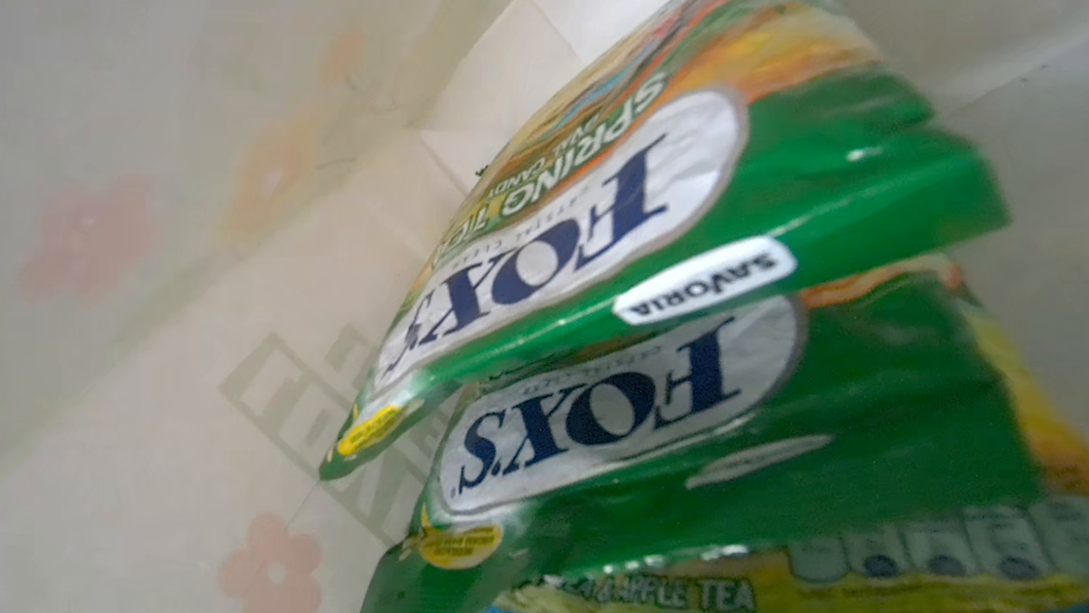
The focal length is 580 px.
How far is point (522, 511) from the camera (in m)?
0.140
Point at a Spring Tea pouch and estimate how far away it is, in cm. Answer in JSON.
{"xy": [813, 413], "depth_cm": 10.2}
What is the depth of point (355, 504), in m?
0.167
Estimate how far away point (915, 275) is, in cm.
10.2
